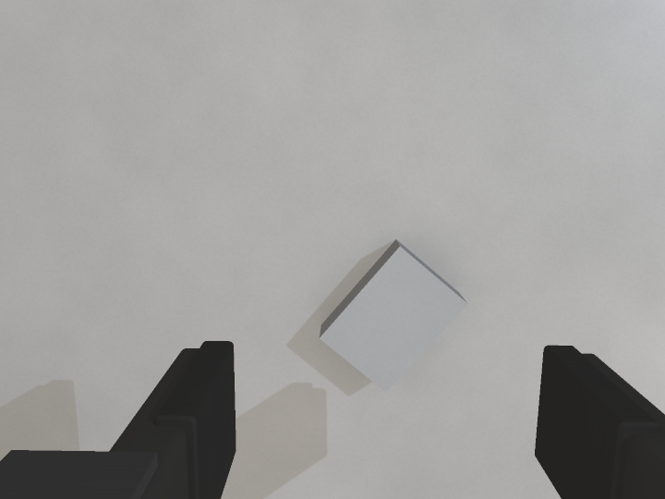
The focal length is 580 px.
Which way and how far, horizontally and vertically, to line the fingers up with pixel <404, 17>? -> right: 0.4 inches, up: 3.6 inches
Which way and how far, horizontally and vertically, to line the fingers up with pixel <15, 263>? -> left: 4.6 inches, up: 0.5 inches
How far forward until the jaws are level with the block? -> 2.2 inches
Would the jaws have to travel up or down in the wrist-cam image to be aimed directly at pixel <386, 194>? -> up
